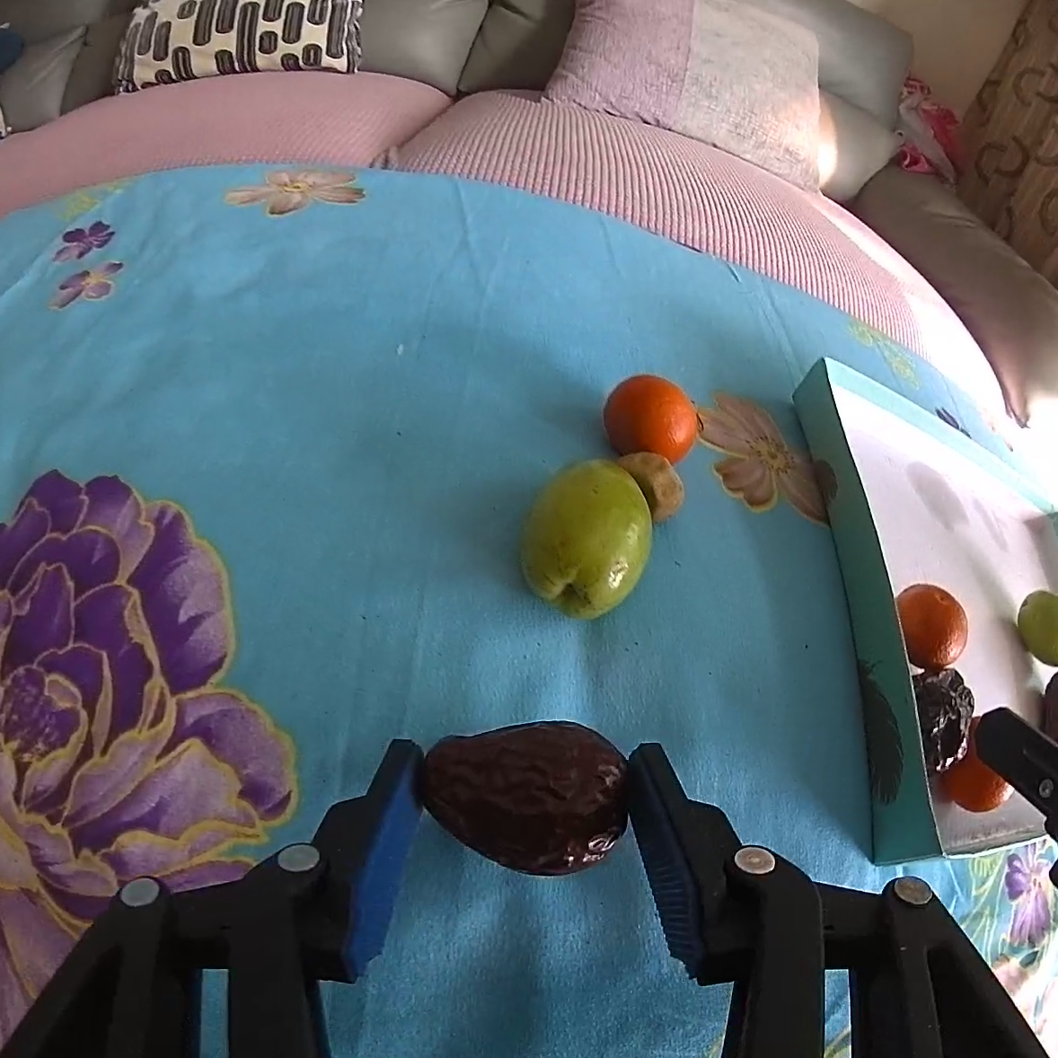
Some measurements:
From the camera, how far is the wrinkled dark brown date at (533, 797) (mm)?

The depth is 101 mm.

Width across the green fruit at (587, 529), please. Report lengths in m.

Somewhere near 0.035 m.

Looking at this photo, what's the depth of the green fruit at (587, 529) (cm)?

Around 14.1 cm.

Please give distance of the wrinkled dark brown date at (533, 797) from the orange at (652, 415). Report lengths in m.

Approximately 0.136 m.

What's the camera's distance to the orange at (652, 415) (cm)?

17.9 cm.

